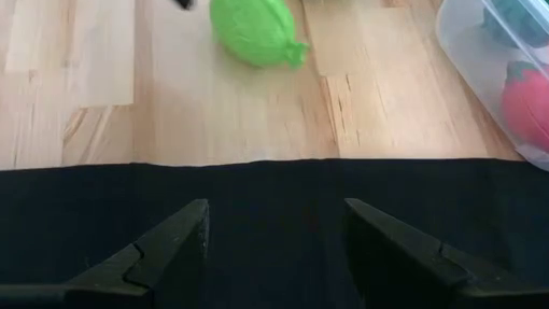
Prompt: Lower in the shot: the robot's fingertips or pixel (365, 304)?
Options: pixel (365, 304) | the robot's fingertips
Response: pixel (365, 304)

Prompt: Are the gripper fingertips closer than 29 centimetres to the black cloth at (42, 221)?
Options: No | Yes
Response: Yes

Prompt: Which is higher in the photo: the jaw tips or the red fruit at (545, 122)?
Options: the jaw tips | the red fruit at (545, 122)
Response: the red fruit at (545, 122)

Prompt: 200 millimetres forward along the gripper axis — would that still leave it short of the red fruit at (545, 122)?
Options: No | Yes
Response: No

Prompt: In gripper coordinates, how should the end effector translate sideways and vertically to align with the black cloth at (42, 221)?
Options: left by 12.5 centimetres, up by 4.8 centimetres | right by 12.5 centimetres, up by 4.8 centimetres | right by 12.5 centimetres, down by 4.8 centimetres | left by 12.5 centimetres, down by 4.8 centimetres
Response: left by 12.5 centimetres, down by 4.8 centimetres

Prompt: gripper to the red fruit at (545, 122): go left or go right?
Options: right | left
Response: right

